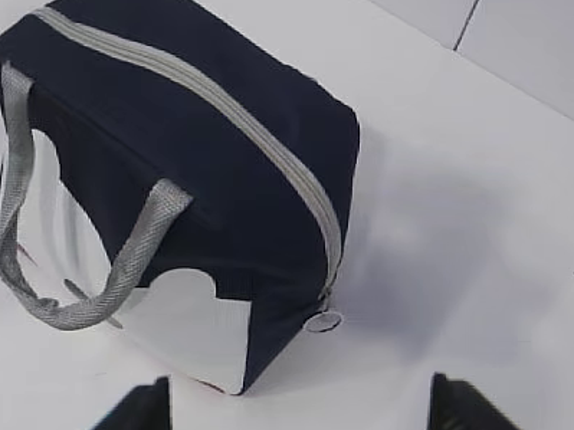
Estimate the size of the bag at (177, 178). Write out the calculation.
Physical size ≈ 20.1 cm
Opposite edges: (3, 113), (342, 240)
Size in pixels = √((342 - 3)² + (240 - 113)²) = 362 px
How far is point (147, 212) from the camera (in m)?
0.355
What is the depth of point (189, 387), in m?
0.520
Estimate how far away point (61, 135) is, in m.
0.398
